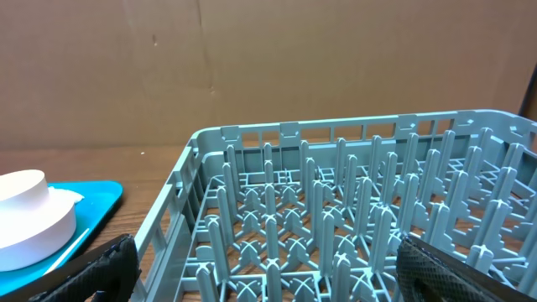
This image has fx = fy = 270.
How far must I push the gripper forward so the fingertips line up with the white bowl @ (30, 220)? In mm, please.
about 183 mm
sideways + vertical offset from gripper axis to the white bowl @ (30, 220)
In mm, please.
left 281 mm, then down 138 mm
